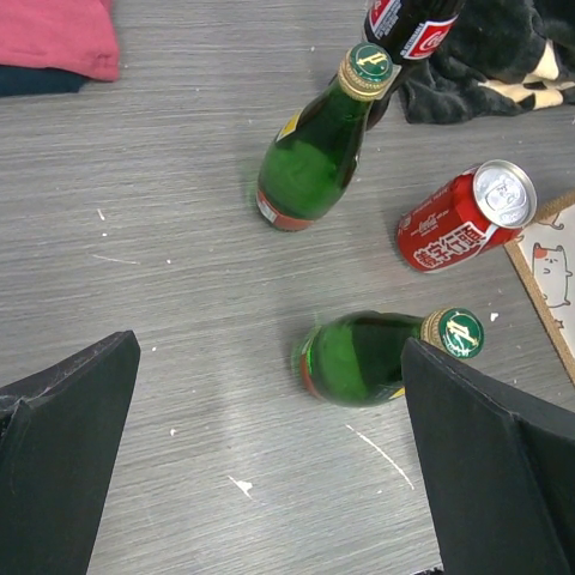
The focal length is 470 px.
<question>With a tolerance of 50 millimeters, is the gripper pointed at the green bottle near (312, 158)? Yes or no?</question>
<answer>No</answer>
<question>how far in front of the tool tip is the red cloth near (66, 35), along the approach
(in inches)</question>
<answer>12.4 inches</answer>
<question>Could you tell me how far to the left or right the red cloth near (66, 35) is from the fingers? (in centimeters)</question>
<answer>16.9 centimeters left</answer>
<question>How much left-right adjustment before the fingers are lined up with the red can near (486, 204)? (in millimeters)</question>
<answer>154 millimeters right</answer>
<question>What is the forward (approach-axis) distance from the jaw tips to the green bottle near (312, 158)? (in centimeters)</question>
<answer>18.7 centimeters</answer>
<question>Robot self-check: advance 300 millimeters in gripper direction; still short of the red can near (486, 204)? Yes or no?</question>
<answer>No</answer>
